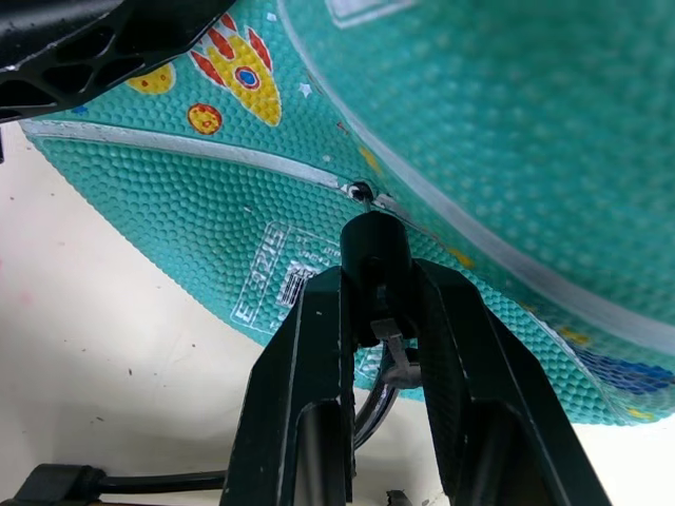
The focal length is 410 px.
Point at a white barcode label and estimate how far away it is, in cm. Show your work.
Pixel: (287, 292)
Endpoints: (285, 306), (305, 265)
Apparent size = √((305 - 285)² + (306 - 265)²) = 46 px
True size ≈ 1.4 cm
Depth = focal length · true size / apparent size = 410 · 1.4 / 46 = 12.5 cm
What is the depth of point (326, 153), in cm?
10.9
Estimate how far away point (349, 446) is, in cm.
6.6
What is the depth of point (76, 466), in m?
0.203
